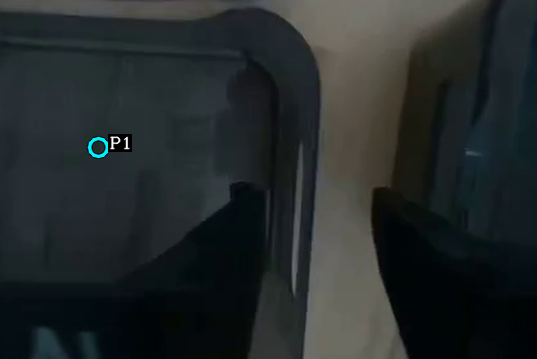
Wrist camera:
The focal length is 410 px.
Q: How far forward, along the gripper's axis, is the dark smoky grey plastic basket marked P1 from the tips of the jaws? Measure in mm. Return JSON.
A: {"value_mm": 51}
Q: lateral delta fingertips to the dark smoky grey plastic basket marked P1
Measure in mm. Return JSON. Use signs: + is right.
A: {"right_mm": -84}
